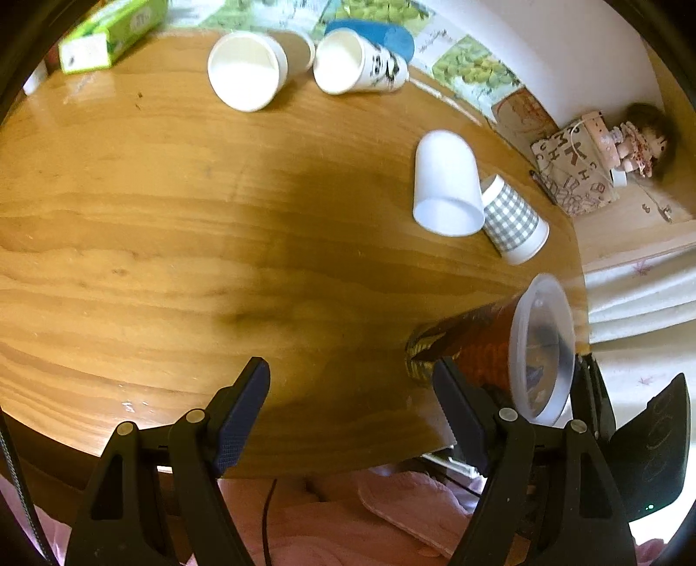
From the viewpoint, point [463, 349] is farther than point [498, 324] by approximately 0.9 inches.
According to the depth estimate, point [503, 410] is 2.9 inches from the camera.
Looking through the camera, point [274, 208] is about 7.0 inches away.
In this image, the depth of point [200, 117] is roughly 6.4 inches.
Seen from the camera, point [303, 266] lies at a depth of 7.1 inches.
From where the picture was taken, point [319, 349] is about 6.9 inches away.
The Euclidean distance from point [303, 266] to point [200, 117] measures 6.2 inches.
